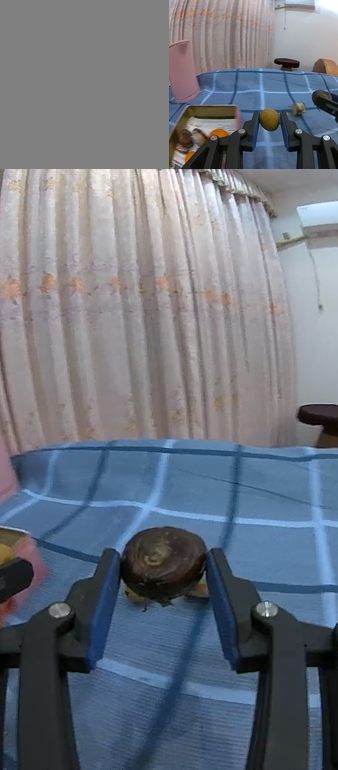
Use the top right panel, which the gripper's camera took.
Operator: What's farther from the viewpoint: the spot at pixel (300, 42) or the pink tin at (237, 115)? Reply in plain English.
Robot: The spot at pixel (300, 42) lies farther out.
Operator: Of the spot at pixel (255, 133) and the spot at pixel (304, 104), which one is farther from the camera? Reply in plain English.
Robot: I'd go with the spot at pixel (304, 104).
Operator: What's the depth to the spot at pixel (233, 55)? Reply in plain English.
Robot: I'd estimate 136.6 centimeters.
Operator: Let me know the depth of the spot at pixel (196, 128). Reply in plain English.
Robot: I'd say 18.7 centimeters.
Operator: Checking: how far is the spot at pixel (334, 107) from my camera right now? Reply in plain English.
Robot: 8.4 centimeters from the camera.
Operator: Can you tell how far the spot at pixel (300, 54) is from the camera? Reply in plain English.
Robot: 219.8 centimeters.
